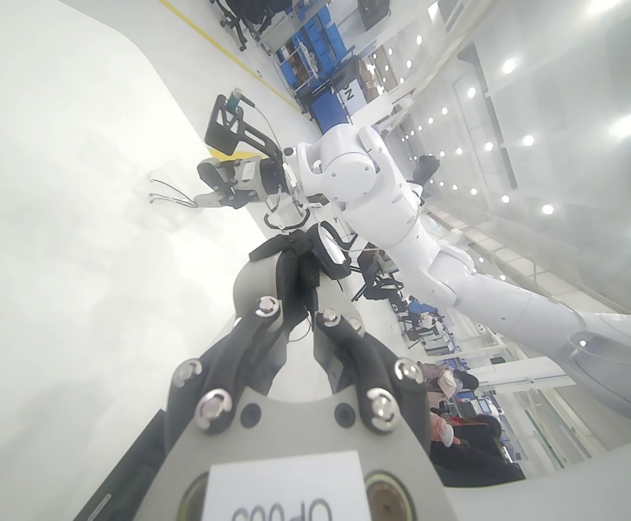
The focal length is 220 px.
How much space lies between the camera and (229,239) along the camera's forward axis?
501mm

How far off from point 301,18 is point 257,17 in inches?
67.21

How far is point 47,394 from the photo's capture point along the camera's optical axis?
203 millimetres

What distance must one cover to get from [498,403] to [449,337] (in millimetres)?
1804

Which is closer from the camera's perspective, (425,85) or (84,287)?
(84,287)

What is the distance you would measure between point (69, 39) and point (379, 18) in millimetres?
6118

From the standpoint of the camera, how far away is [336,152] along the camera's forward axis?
0.309 m

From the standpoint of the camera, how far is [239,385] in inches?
2.66

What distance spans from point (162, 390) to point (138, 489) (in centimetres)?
8.7

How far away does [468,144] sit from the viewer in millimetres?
5414

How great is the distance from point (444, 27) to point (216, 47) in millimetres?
5037

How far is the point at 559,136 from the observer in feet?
12.495

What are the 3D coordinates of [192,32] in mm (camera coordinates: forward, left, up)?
(2211, 1122, 2277)

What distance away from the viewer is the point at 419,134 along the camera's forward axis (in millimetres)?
6155

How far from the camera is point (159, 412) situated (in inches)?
10.51

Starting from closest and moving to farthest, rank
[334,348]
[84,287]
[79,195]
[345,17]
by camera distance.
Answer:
[334,348], [84,287], [79,195], [345,17]

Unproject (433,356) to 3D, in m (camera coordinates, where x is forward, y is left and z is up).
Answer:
(5.000, -2.961, -2.231)

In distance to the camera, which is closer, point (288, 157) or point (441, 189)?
point (288, 157)

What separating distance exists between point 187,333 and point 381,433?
0.349 metres

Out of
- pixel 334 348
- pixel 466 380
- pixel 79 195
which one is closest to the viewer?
pixel 334 348

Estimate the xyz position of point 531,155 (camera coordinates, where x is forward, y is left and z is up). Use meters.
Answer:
(4.315, -4.475, 2.033)

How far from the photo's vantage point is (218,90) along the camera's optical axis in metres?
2.222
